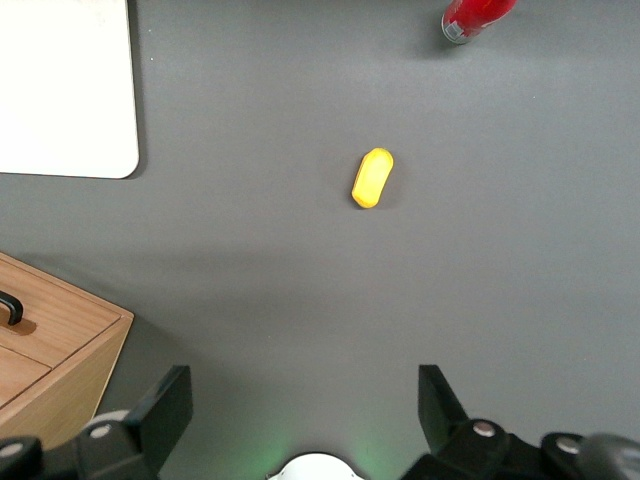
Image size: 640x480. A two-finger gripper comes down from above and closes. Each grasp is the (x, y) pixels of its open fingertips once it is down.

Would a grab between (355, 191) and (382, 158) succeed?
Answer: No

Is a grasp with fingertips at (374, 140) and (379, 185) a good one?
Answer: No

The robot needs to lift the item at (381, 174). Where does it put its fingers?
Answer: [[350, 168], [389, 184]]

